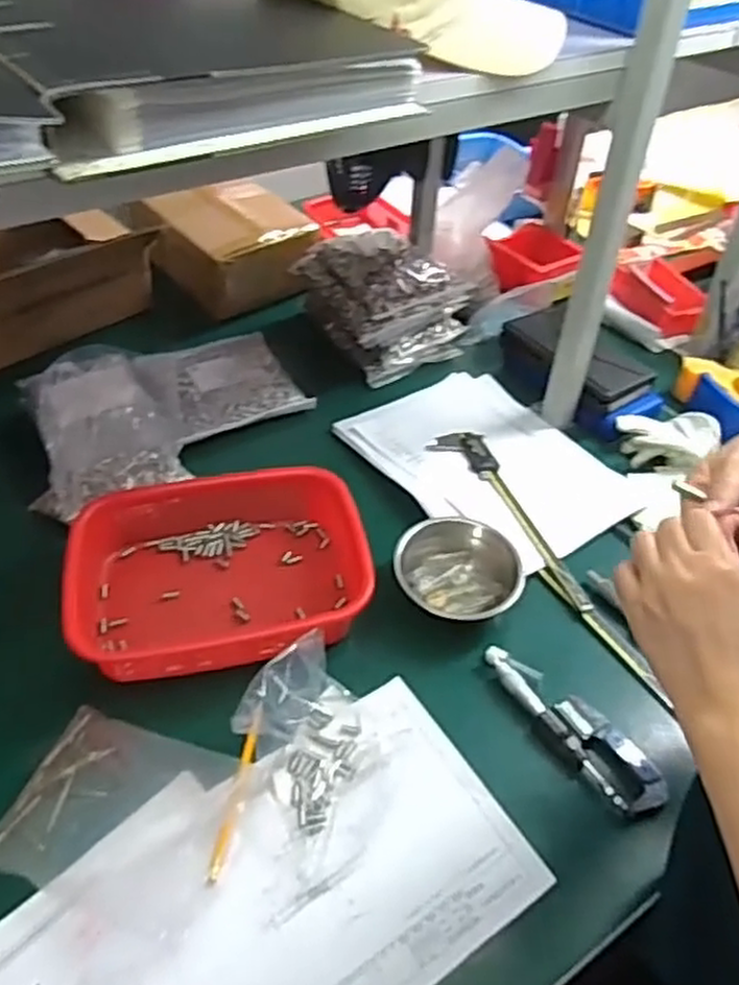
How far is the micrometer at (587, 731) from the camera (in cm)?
70.8
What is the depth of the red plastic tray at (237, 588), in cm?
80.5
